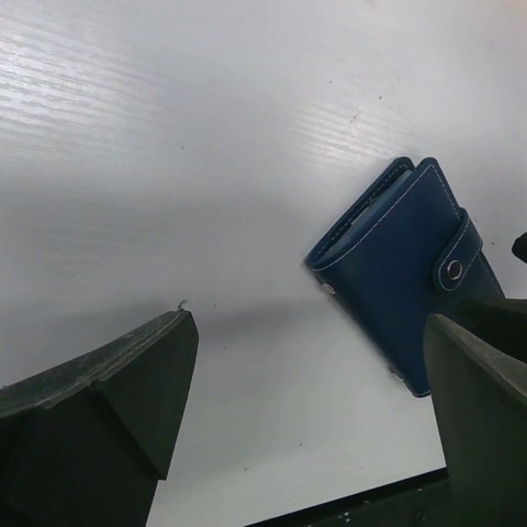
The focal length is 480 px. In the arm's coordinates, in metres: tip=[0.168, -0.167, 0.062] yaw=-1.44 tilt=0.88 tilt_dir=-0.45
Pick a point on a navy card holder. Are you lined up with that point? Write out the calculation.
Navy card holder: at (399, 262)
Going straight down, the gripper lands at: (235, 287)
Gap right in the picture ≈ 0.072 m
Gap up in the picture ≈ 0.006 m
Picture right, in the arm's axes = (cos(yaw), sin(yaw)) = (cos(-1.44), sin(-1.44)) = (0.130, -0.991)
Picture up, in the arm's axes = (-sin(yaw), cos(yaw)) = (0.991, 0.130)
Move = gap right * picture right + gap up * picture up = 0.072 * (0.130, -0.991) + 0.006 * (0.991, 0.130) = (0.015, -0.071) m
New position = tip + move = (0.168, -0.167) + (0.015, -0.071) = (0.183, -0.238) m
Distance to move = sqrt(0.015^2 + (-0.071)^2) = 0.073 m
Lined up (within 0.02 m)? 0.073 >= 0.02, so no
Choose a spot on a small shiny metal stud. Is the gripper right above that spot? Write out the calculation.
Small shiny metal stud: at (453, 271)
Going straight down, the gripper lands at: (235, 287)
Gap right in the picture ≈ 0.105 m
Gap up in the picture ≈ -0.001 m
Picture right, in the arm's axes = (cos(yaw), sin(yaw)) = (cos(-1.44), sin(-1.44)) = (0.130, -0.991)
Picture up, in the arm's axes = (-sin(yaw), cos(yaw)) = (0.991, 0.130)
Move = gap right * picture right + gap up * picture up = 0.105 * (0.130, -0.991) + (-0.001) * (0.991, 0.130) = (0.013, -0.104) m
New position = tip + move = (0.168, -0.167) + (0.013, -0.104) = (0.181, -0.271) m
Distance to move = sqrt(0.013^2 + (-0.104)^2) = 0.105 m
Lined up (within 0.02 m)? 0.105 >= 0.02, so no
